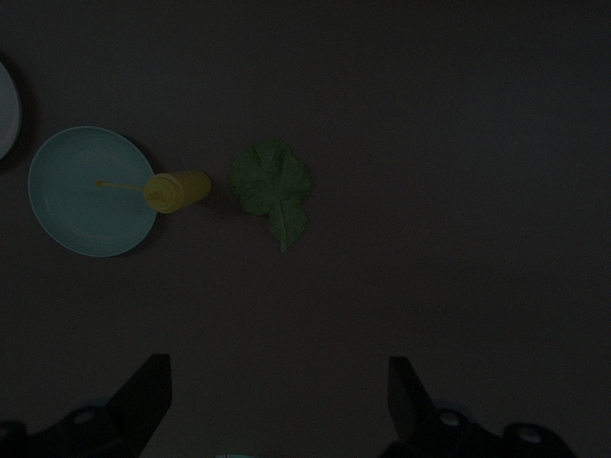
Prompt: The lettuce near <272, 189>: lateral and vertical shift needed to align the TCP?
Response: Left by 39 mm, up by 76 mm

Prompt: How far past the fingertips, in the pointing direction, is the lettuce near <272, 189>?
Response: 408 mm

